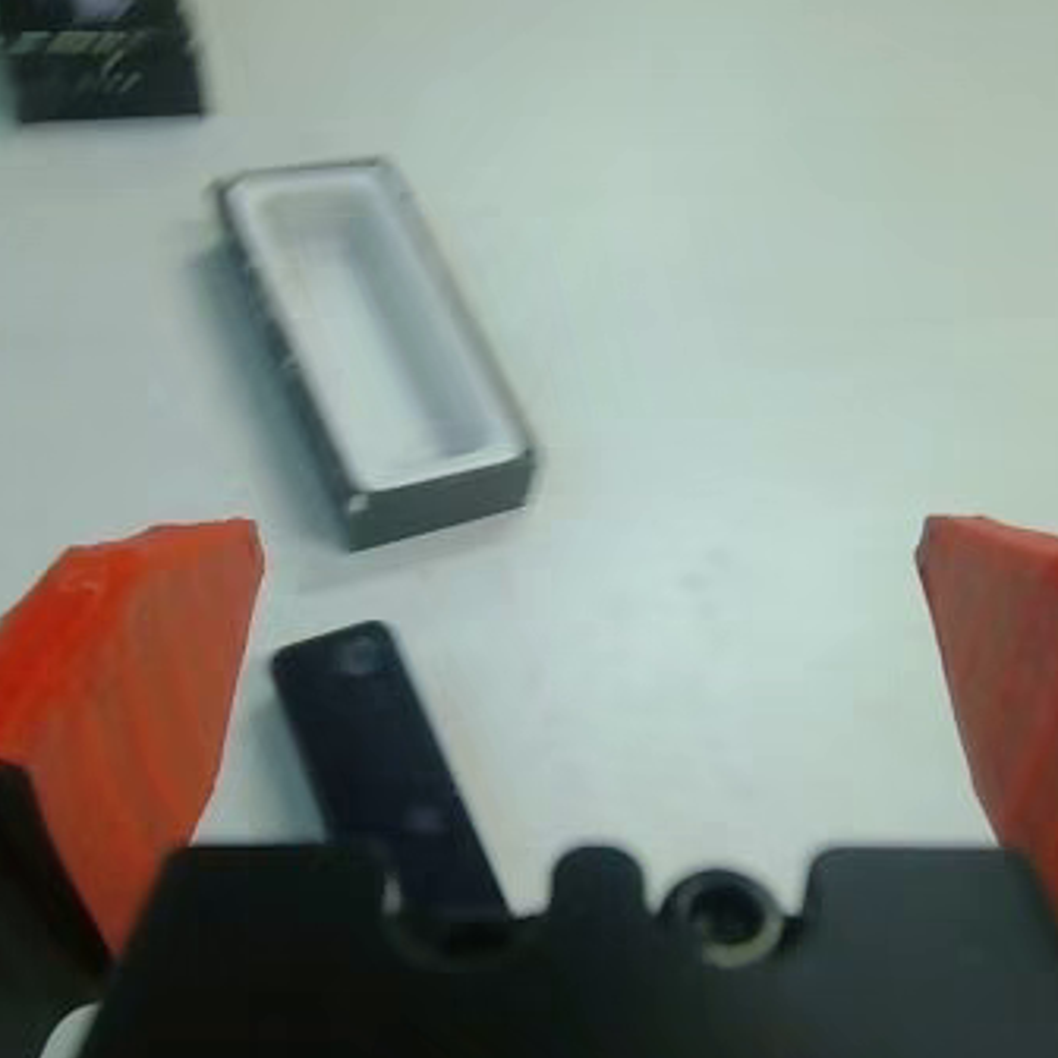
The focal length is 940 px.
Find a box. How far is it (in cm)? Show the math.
Pixel: (373, 347)
Edge pixels: (288, 377), (466, 306)
Apparent span = √((466 − 288)² + (377 − 306)²) = 192 px
Physical span ≈ 4.8 cm
Distance from the camera = focal length × physical span ÷ apparent span = 940 × 4.8 ÷ 192 = 23.5 cm
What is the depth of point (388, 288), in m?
0.245
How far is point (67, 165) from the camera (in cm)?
25.5
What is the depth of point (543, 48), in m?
0.320
